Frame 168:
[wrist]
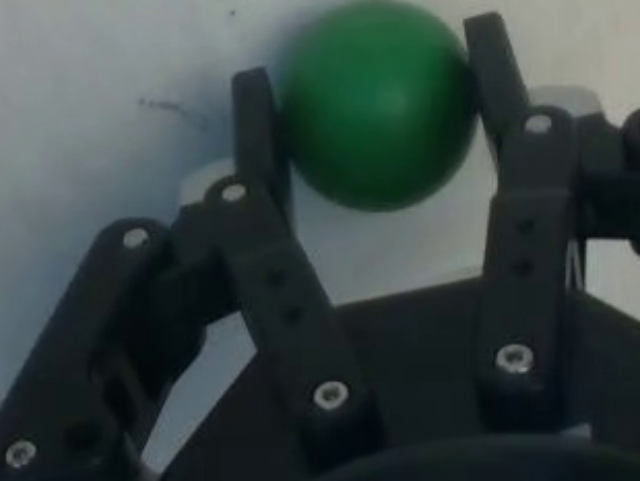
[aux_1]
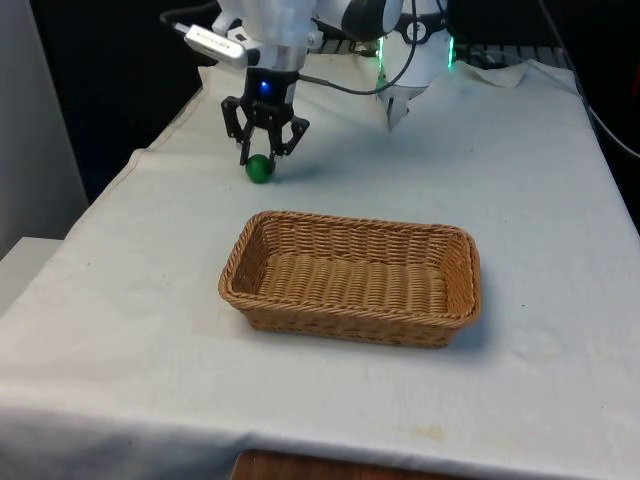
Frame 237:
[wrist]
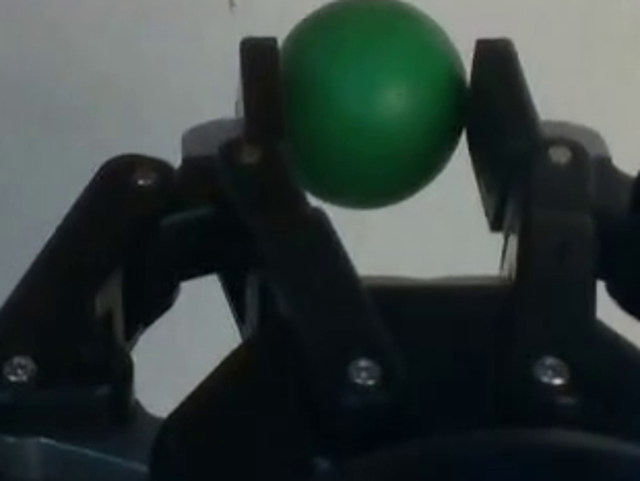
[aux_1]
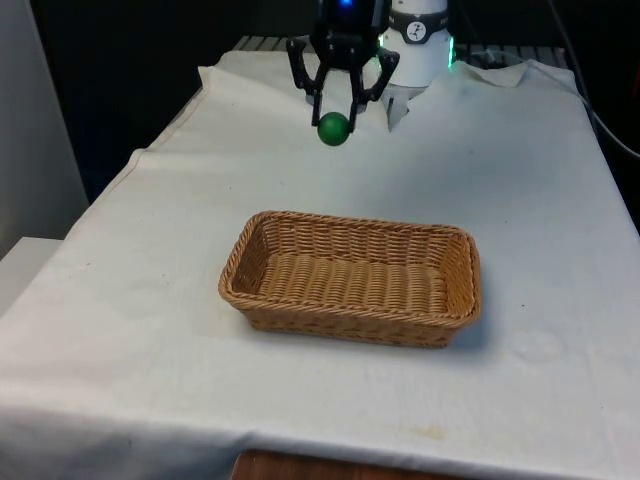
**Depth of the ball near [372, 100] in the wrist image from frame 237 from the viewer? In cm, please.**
about 20.9 centimeters

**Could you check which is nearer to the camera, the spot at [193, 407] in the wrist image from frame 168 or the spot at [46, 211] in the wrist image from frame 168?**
the spot at [46, 211] in the wrist image from frame 168

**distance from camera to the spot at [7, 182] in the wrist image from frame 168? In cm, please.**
about 28.1 centimeters

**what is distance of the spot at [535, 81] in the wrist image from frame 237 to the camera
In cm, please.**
about 45.6 centimeters

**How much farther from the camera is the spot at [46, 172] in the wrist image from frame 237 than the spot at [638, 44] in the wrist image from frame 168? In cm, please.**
13.7 centimeters

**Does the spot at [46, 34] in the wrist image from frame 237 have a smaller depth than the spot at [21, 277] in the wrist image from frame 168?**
no

